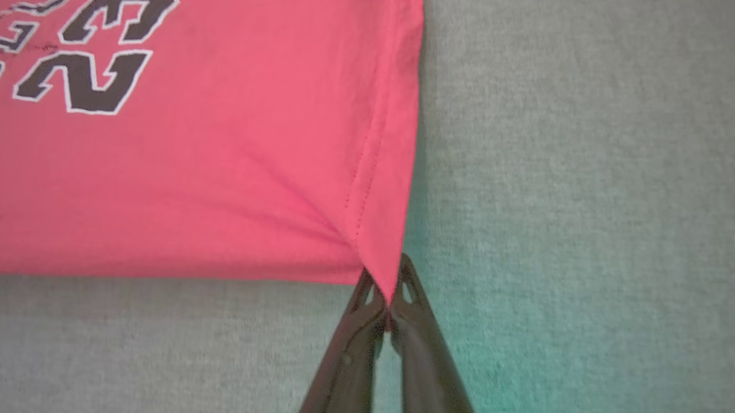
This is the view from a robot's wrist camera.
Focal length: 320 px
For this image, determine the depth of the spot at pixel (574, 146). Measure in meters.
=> around 0.130 m
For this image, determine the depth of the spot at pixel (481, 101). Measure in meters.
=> around 0.142 m
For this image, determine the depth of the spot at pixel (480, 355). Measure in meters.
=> around 0.113 m
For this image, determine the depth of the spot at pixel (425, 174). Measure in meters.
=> around 0.136 m
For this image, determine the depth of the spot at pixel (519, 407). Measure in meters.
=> around 0.107 m
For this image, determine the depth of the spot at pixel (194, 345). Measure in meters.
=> around 0.132 m
